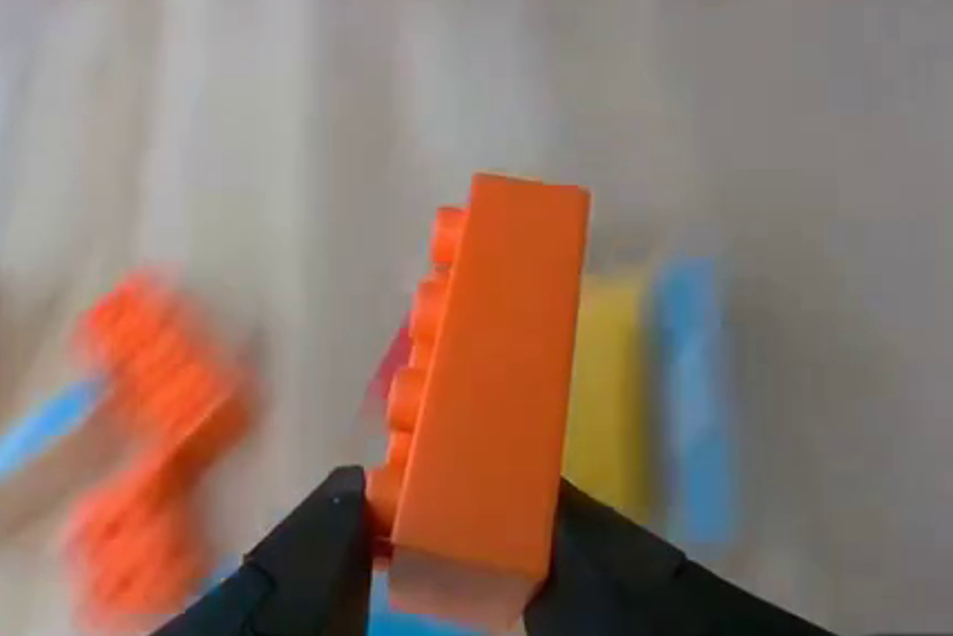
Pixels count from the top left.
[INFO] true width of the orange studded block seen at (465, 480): 2.5 cm
